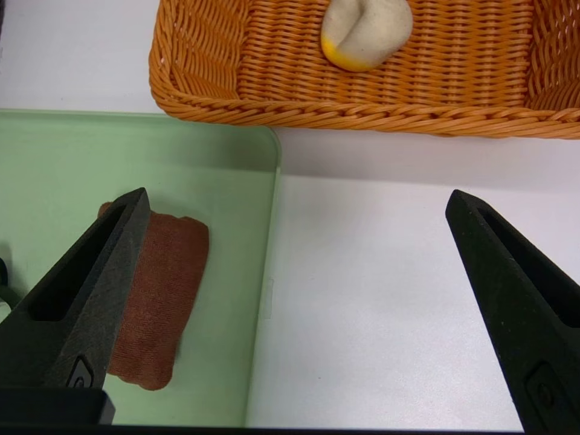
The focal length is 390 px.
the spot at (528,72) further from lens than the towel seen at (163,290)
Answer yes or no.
yes
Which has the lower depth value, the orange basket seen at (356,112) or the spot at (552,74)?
the orange basket seen at (356,112)
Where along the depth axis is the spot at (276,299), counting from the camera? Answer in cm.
30.5 cm
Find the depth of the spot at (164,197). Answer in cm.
33.1 cm
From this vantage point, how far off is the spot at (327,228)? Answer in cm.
31.2 cm
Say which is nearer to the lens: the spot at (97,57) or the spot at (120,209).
the spot at (120,209)
